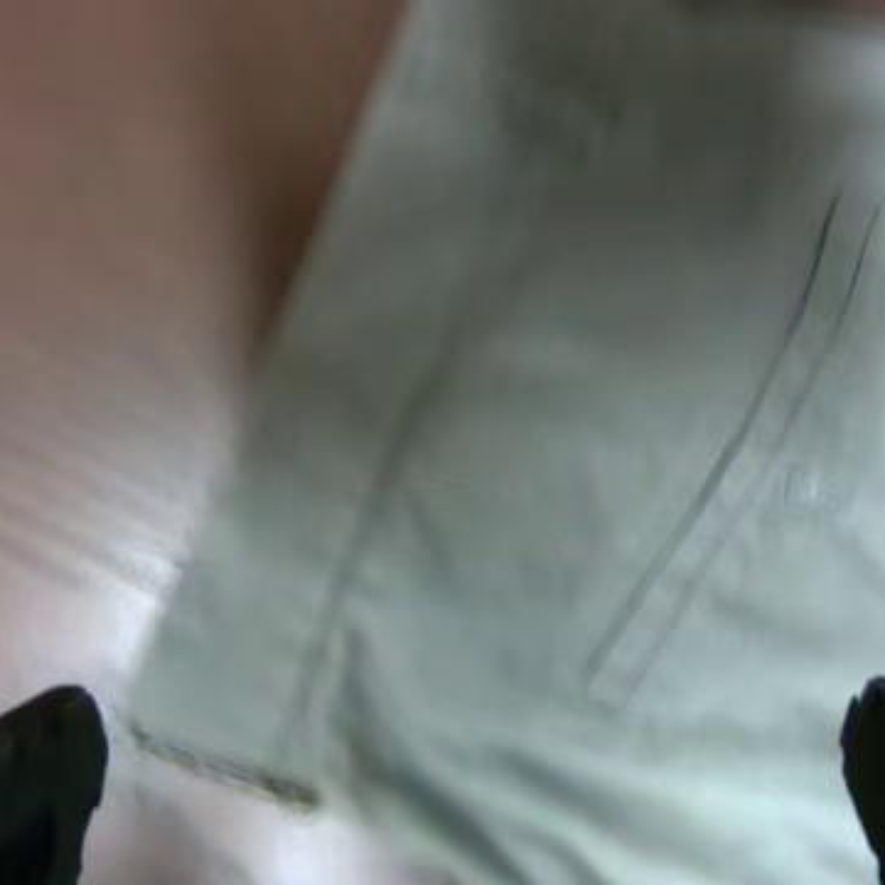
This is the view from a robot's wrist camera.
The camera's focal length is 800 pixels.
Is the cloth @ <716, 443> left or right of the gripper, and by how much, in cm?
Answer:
Right: 6.2 cm
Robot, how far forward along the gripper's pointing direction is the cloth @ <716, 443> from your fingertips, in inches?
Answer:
Approximately 4.4 in
